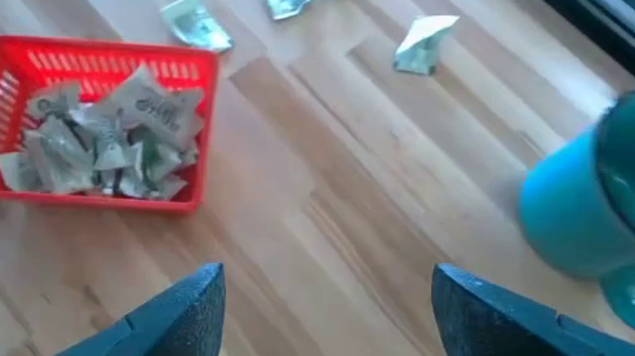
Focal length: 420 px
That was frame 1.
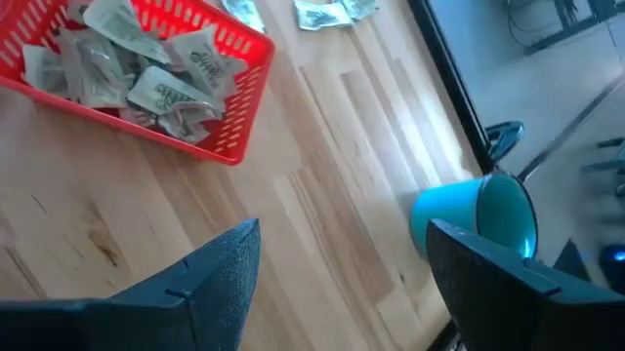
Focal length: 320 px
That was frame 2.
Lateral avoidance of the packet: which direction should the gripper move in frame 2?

right

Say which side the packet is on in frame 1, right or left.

left

